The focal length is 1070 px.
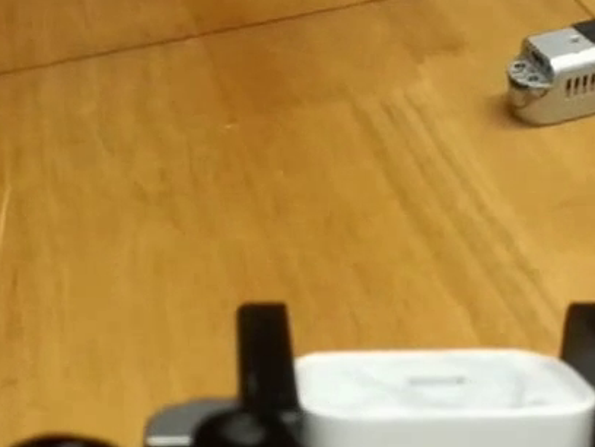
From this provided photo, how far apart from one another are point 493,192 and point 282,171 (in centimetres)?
7.5

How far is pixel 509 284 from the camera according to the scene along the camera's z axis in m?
0.324

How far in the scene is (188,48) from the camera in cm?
46.6

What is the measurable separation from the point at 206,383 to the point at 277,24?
22.4cm

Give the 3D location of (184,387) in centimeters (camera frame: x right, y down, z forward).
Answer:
(-3.2, 4.6, 29.8)

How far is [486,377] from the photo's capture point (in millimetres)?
159

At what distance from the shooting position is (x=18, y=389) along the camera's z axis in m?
0.303

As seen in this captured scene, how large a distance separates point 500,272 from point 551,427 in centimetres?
18.3

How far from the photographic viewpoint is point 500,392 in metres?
0.154

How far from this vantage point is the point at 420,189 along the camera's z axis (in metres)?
0.369

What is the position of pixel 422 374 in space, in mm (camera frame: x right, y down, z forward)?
(19, 23, 159)

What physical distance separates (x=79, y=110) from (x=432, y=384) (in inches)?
11.95

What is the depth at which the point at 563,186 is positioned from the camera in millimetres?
362

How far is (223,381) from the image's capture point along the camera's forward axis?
0.299m

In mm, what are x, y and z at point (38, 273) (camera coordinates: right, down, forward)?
(-84, 17, 346)

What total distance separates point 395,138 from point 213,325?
11.6cm

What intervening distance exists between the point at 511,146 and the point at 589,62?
0.128 ft

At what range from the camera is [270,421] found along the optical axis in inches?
4.93
